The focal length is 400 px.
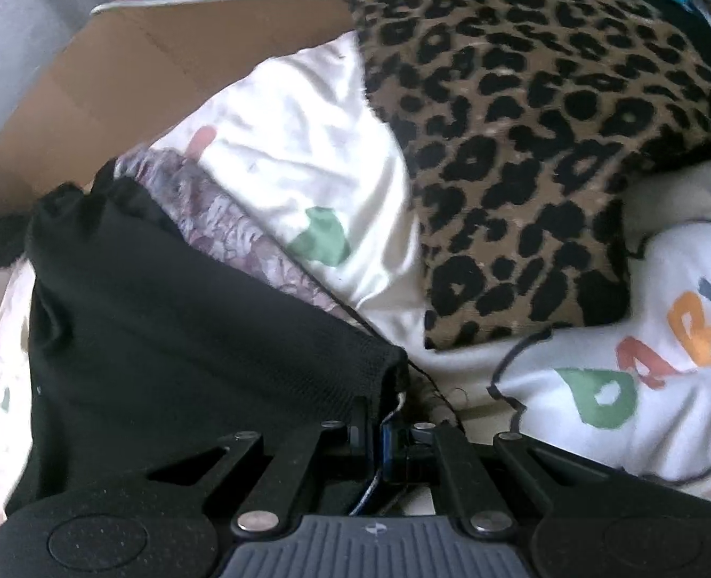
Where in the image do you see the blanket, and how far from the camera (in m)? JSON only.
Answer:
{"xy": [649, 431], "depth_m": 0.104}

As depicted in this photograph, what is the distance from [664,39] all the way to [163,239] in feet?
1.19

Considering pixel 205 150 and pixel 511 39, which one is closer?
pixel 511 39

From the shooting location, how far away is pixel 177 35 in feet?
1.26

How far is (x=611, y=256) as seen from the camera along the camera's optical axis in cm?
13.2

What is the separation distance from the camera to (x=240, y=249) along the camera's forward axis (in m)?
0.27

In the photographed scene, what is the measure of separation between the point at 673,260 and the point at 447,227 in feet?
0.38

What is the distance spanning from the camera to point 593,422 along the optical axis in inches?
4.68

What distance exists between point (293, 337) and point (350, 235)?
0.07 meters

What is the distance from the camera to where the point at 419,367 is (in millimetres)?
173

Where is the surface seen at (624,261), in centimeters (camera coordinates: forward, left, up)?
(13.5, -11.1, 1.3)

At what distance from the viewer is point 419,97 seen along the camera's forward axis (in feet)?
0.63

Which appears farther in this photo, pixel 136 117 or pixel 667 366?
pixel 136 117

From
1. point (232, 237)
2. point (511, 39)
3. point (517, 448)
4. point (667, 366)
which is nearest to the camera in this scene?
point (517, 448)

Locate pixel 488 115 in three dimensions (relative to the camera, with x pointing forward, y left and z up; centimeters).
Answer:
(17.3, -6.4, 8.6)

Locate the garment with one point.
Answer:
(169, 356)

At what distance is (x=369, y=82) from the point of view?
211mm

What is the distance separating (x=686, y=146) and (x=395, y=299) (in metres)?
0.17

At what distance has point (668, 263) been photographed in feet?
0.47

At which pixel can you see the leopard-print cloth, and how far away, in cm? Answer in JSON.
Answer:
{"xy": [532, 138], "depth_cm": 16.3}
